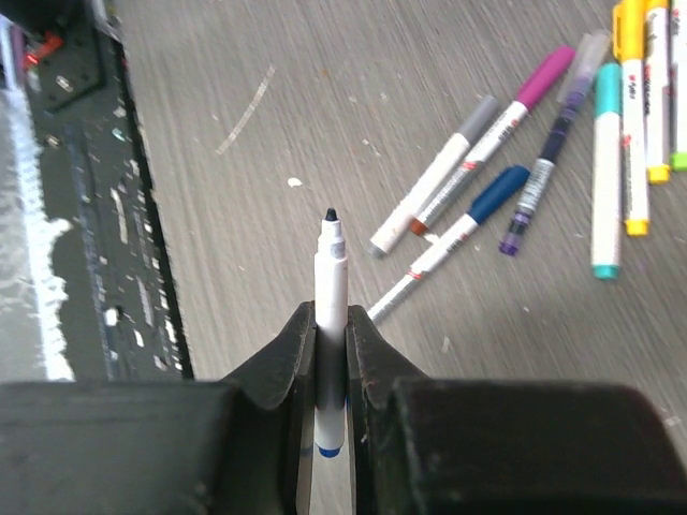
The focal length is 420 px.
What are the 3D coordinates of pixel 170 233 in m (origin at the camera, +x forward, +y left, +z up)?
(0.330, 0.131, 0.023)

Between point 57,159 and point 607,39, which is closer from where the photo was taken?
point 607,39

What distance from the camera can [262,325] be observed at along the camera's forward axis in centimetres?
29.3

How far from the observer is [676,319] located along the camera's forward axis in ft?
0.719

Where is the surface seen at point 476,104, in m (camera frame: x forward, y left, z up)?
(0.269, -0.089, 0.101)

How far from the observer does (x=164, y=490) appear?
0.029 meters

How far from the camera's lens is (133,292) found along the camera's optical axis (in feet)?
1.088

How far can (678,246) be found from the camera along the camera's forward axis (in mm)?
223

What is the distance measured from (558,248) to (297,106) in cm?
20.1

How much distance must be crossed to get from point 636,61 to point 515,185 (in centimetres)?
9.3

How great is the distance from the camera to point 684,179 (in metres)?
0.226

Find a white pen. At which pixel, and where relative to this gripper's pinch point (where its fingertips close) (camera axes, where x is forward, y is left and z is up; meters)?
[332, 279], offset (-0.032, -0.001, 0.013)

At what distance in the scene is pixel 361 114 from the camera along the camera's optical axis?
0.293 meters

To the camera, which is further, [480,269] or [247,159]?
[247,159]

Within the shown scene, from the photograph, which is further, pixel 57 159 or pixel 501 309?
pixel 57 159

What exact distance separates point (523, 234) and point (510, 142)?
6.0 centimetres

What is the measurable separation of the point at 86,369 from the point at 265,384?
323 millimetres

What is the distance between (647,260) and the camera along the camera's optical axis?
227 millimetres
